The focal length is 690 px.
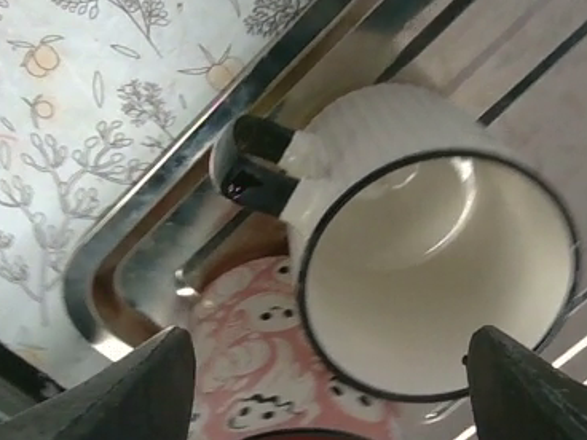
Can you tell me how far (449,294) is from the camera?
26.6 cm

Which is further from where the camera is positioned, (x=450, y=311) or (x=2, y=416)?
(x=2, y=416)

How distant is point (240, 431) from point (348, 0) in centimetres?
16.4

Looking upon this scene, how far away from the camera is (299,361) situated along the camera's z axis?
0.230 metres

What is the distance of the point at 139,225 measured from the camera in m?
0.296

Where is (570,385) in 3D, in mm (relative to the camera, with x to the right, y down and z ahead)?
(42, 25, 101)

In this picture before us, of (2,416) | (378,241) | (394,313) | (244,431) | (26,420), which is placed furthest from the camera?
(2,416)

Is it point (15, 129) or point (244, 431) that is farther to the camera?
point (15, 129)

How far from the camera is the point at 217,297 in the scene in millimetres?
287

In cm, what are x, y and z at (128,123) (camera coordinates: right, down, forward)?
(-6.6, -3.8, 28.2)

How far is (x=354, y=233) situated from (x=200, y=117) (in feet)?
0.268

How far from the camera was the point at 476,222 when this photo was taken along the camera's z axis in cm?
28.6

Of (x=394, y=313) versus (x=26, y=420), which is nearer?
(x=26, y=420)

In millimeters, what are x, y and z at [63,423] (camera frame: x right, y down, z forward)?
(-30, 27, 91)

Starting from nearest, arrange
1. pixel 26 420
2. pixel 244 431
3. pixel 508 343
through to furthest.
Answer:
pixel 26 420, pixel 508 343, pixel 244 431

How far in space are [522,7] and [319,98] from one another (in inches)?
3.46

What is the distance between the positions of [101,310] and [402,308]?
13.6 cm

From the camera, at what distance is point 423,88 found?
11.09 inches

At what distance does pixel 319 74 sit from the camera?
0.276m

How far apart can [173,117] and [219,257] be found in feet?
0.211

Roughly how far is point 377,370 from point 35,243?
0.162 meters

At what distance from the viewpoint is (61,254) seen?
30.4 centimetres

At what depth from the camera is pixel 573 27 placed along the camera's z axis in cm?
27.7
